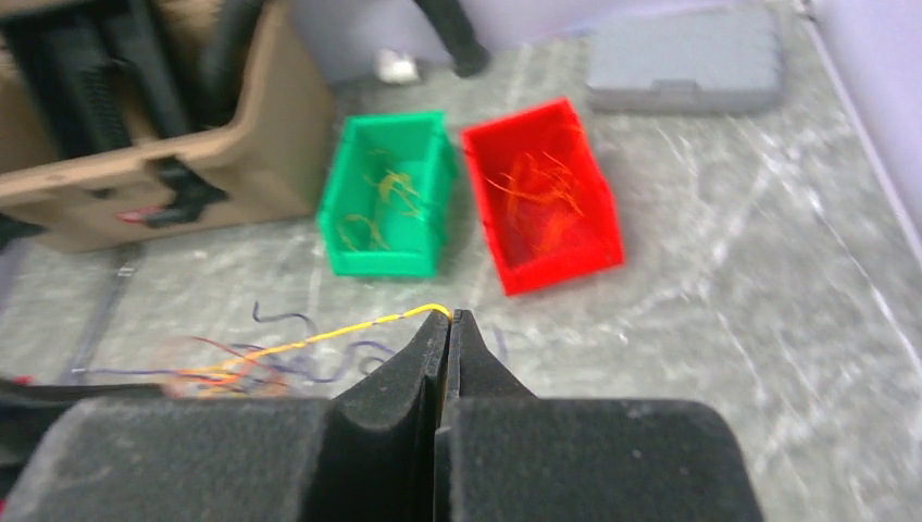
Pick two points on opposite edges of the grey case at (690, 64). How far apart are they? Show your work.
Actual size ≈ 19.5 cm
Edges: (590, 72), (780, 57)
Size in pixels = √((780 − 590)² + (72 − 57)²) = 191 px
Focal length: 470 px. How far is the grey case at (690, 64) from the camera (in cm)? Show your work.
Distance from the camera = focal length × actual size / size in pixels = 470 × 19.5 / 191 = 48.0 cm
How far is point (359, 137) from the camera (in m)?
0.553
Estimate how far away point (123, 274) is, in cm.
64.1
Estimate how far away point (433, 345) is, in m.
0.108
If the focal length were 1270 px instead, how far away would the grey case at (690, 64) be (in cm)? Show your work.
Distance from the camera = focal length × actual size / size in pixels = 1270 × 19.5 / 191 = 129.7 cm
